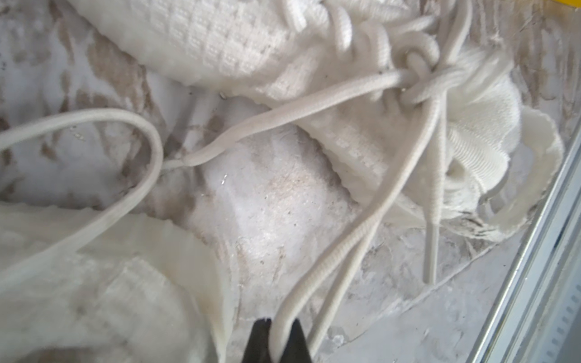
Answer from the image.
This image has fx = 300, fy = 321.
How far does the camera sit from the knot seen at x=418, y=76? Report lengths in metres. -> ~0.090 m
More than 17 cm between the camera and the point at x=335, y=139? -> no
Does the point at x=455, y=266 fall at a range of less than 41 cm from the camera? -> yes
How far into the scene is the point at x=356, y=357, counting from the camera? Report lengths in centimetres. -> ~20.2 cm
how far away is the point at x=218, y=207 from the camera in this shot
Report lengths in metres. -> ~0.142 m
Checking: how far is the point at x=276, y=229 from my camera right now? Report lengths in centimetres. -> ~15.8 cm
